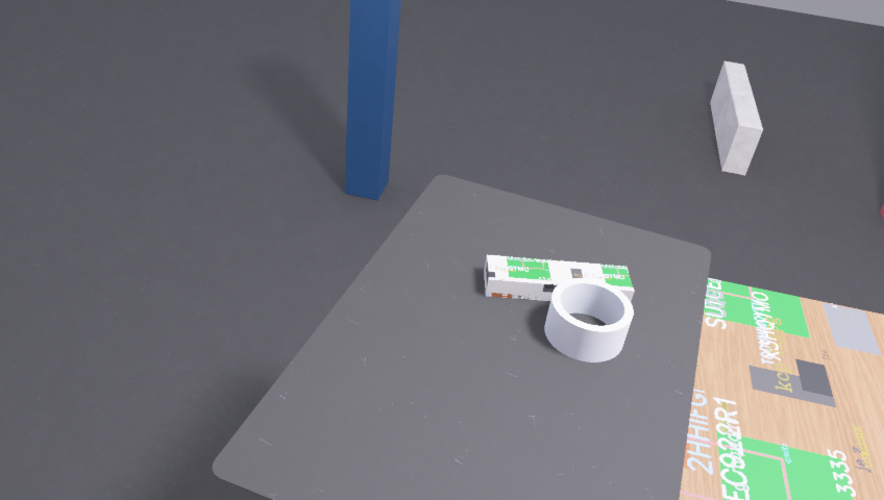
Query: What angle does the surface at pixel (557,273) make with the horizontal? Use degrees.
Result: ~0°
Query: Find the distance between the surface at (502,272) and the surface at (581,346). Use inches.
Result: ~5.7 in
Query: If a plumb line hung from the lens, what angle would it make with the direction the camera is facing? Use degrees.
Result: ~54°
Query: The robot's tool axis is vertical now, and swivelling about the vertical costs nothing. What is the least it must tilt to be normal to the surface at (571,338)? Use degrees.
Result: ~90°
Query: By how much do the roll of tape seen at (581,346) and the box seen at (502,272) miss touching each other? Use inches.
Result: ~0.3 in
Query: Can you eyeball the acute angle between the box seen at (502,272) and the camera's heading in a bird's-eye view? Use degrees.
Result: ~86°
